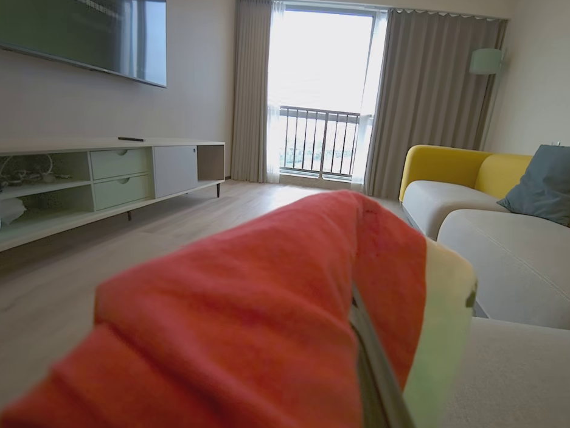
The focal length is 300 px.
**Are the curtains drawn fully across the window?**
No, they are open.

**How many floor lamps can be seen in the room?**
One.

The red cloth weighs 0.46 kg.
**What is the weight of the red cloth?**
0.46 kg.

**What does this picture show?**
A gripper holds a red cloth up close in a living room with a yellow and grey sofa, a low TV cabinet, a wall-mounted screen and a bright window with curtains.

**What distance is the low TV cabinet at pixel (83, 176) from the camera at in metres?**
Maybe 1.45 metres.

